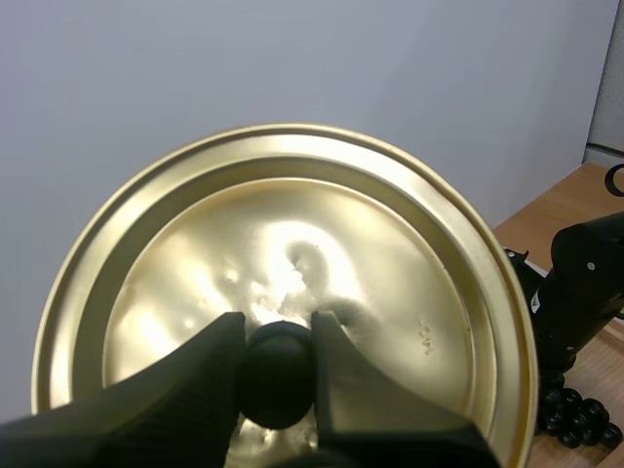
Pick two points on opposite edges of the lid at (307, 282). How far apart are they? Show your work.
Physical span ≈ 16.0 cm
Opposite edges: (68, 255), (524, 308)
Span in the image = √((524 − 68)² + (308 − 255)²) = 459 px
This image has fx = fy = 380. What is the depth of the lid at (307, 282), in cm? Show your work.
Distance = focal length × physical span ÷ span in the image = 380 × 16.0 ÷ 459 = 13.2 cm
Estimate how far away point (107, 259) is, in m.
0.137
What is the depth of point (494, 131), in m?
0.524
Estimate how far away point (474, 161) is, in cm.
53.4
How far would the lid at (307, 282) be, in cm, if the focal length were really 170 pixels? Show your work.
Distance = focal length × physical span ÷ span in the image = 170 × 16.0 ÷ 459 = 5.9 cm
